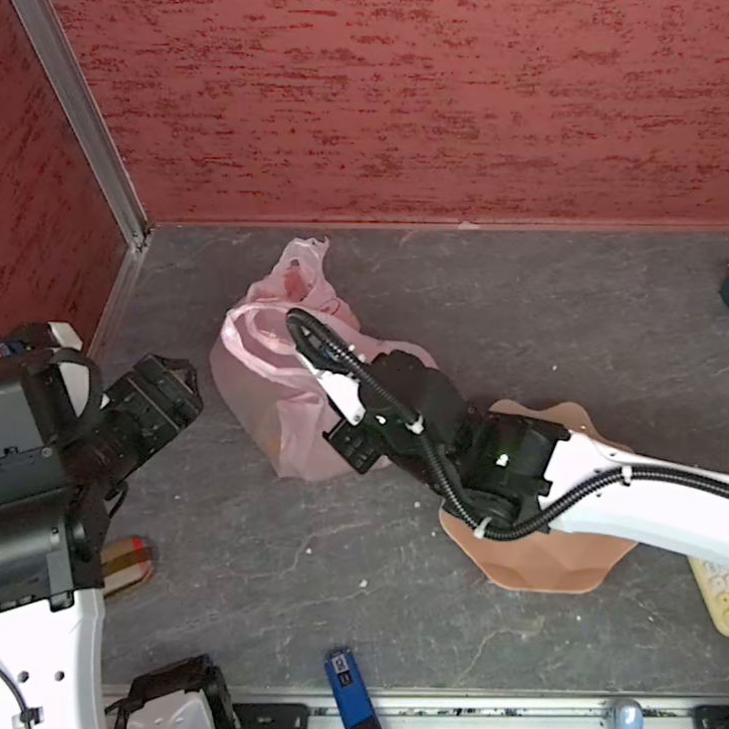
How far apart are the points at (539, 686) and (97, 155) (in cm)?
96.8
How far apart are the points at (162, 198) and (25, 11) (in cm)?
35.6
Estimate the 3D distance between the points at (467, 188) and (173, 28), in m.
0.493
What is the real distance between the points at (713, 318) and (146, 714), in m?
0.893
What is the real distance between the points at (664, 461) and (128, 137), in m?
0.973
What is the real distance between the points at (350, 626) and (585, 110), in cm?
77.1
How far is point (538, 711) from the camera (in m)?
0.790
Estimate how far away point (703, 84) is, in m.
1.052
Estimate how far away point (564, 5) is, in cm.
95.1
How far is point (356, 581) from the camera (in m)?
0.865
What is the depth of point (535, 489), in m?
0.529
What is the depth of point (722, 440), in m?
0.995
